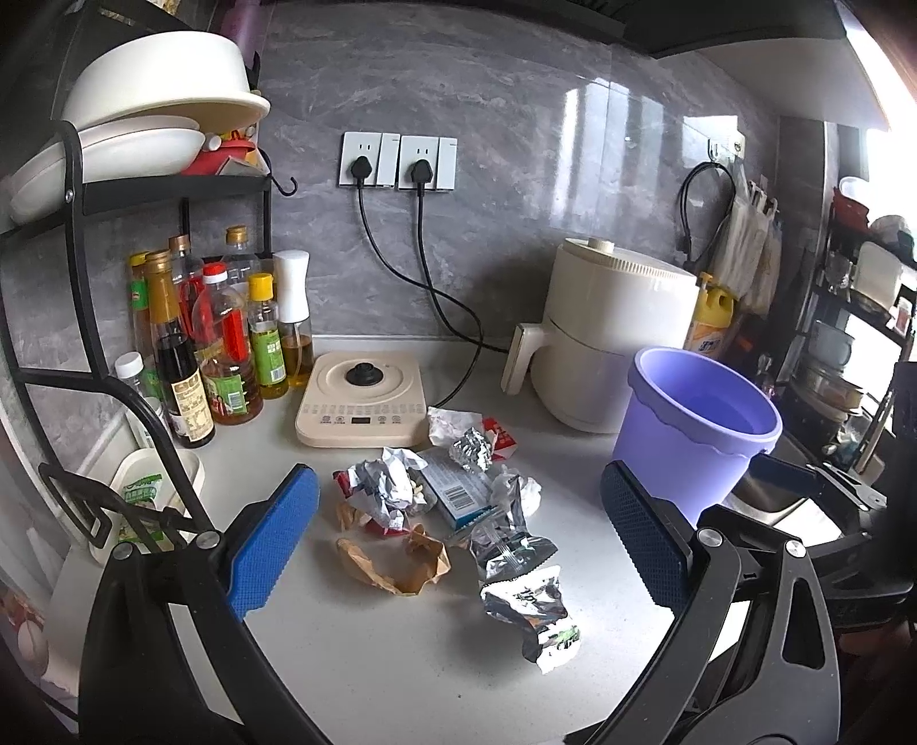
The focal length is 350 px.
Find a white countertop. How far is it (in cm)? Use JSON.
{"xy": [402, 648], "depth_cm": 20.9}
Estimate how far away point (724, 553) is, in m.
0.06
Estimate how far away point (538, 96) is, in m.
0.44
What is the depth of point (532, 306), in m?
0.62
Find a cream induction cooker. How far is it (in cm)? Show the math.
Location: (363, 400)
Opposite edges: (301, 400), (425, 399)
Apparent size = sqrt((425 - 301)**2 + (400 - 399)**2) = 124 px
Physical size ~ 17.1 cm
Distance from the camera = focal length * physical size / apparent size = 350 * 17.1 / 124 = 48.3 cm
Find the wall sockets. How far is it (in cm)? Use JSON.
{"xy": [399, 162], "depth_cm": 45.7}
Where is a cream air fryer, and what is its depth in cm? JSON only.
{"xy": [616, 338], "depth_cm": 41.1}
